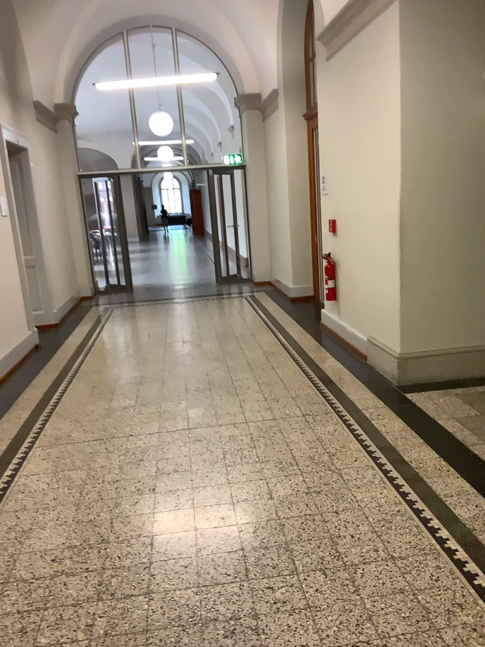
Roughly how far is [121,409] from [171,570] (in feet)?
6.62

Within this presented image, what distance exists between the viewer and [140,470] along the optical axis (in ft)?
10.7

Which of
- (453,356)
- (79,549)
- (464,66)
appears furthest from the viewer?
(453,356)

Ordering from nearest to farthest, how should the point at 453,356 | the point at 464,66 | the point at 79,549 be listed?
the point at 79,549 < the point at 464,66 < the point at 453,356

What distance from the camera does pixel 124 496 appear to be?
9.76 feet

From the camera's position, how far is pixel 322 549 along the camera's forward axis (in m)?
2.41

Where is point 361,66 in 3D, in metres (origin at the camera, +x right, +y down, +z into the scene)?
(0.96, -2.07, 4.53)

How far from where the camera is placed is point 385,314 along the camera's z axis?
15.1 feet

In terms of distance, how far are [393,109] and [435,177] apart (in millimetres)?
593

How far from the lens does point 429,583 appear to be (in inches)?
84.5

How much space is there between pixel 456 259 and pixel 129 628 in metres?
3.45

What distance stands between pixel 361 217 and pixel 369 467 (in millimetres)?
2559

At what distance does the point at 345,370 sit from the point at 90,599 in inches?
121

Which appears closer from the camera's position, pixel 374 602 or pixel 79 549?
pixel 374 602

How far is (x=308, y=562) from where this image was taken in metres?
2.33

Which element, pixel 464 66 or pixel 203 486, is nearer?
pixel 203 486

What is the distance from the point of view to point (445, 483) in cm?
287

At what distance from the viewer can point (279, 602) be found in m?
2.12

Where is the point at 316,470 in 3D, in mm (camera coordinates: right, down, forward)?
(411, 814, 3103)

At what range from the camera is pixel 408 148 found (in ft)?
13.3

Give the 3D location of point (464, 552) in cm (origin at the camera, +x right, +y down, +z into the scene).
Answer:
(92, 95, 232)

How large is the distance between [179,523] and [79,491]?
69 centimetres
